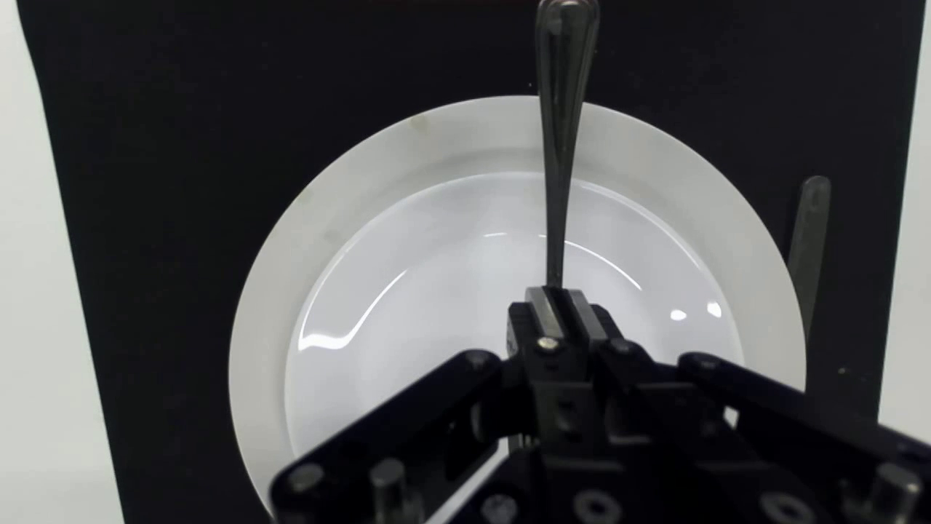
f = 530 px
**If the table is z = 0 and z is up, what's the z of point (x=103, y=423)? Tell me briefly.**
It's 0.0 cm up.

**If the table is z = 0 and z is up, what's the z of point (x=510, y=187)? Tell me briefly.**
It's 2.1 cm up.

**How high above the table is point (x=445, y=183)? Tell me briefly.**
It's 2.0 cm up.

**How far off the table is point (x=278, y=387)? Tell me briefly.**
Its height is 2.4 cm.

